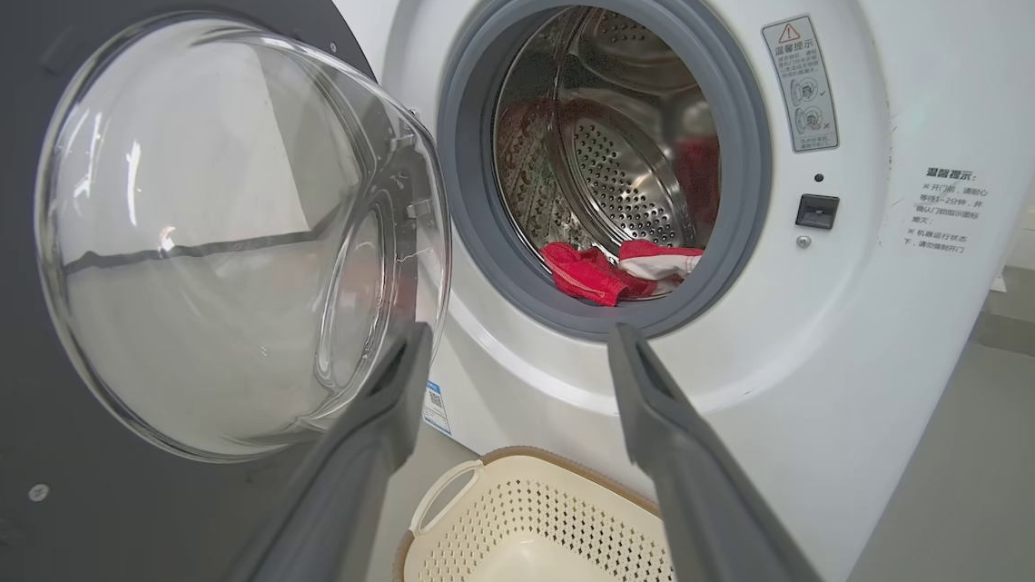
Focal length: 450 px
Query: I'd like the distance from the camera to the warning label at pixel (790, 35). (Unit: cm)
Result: 26.7
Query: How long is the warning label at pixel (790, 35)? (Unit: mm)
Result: 82
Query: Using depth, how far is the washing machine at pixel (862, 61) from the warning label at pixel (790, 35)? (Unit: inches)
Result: 1.8
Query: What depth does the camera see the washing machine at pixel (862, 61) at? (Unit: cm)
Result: 24.4
